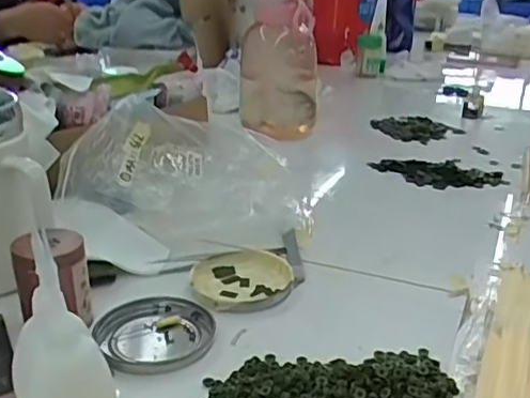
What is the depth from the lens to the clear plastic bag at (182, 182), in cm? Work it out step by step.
Opposite edges: (61, 158), (312, 224)
Actual size parallel to the image plane ~ 24.2 cm
Size in the image = sqrt((312 - 61)**2 + (224 - 158)**2) = 260 px
Focal length ~ 630 px
Depth = focal length * actual size / size in the image = 630 * 24.2 / 260 = 58.6 cm
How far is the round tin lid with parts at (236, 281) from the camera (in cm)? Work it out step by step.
Opposite edges: (190, 279), (294, 279)
Actual size parallel to the image plane ~ 8.3 cm
Size in the image = 294 - 190 = 104 px
Depth = focal length * actual size / size in the image = 630 * 8.3 / 104 = 50.3 cm
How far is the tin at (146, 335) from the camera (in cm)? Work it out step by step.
Opposite edges: (96, 343), (215, 321)
Actual size parallel to the image plane ~ 8.4 cm
Size in the image = sqrt((215 - 96)**2 + (343 - 321)**2) = 121 px
Depth = focal length * actual size / size in the image = 630 * 8.4 / 121 = 43.7 cm
